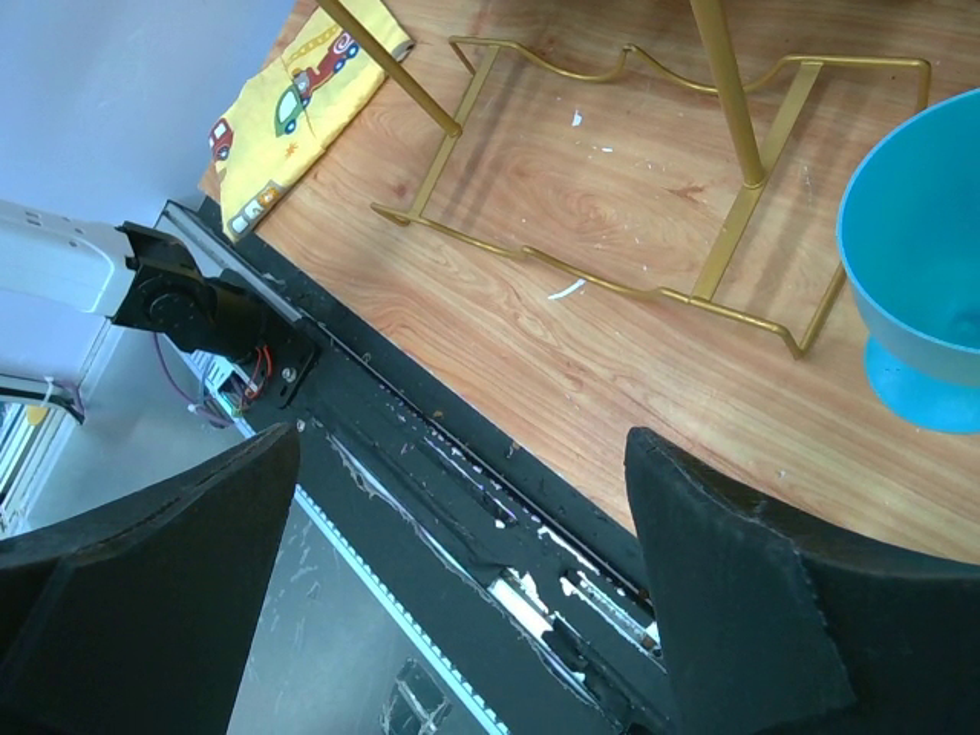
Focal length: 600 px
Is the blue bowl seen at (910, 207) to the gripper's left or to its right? right
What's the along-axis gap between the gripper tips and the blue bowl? 9.1 centimeters
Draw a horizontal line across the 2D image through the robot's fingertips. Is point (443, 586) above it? no
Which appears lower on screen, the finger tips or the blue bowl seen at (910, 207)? the finger tips
